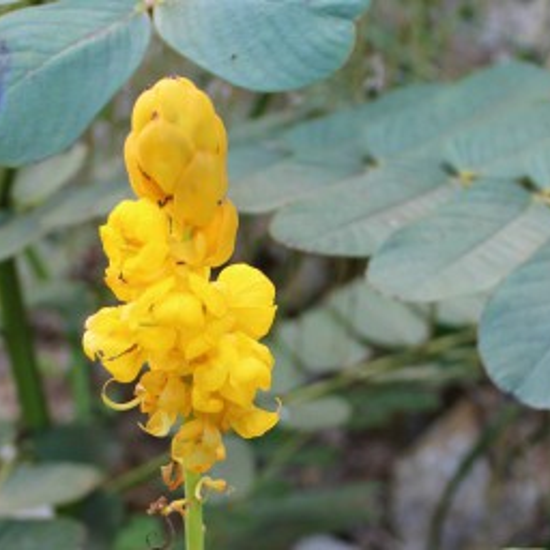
1. Is distance camera to the surface at x=183, y=233 smaller than 50 centimeters? Write 1 for yes and 0 for no.
0
2. Estimate the camera's range to the green stem at x=18, y=329.
109.9 centimeters
3. what is distance of the yellow flower at x=179, y=293 to the camera
64.9 centimeters
4. nearer the camera? the surface at x=344, y=164 or the surface at x=546, y=349
the surface at x=546, y=349
5. Estimate the distance that separates the green stem at x=18, y=329 and the yellow flower at x=179, y=293.
46.2 centimeters
6. Tell me how far into the scene the surface at x=548, y=119 sits, measured from the camera.
96.1 centimeters
7. Measure how far the surface at x=548, y=119 and the surface at x=546, y=349 are from each other.
19.3 centimeters
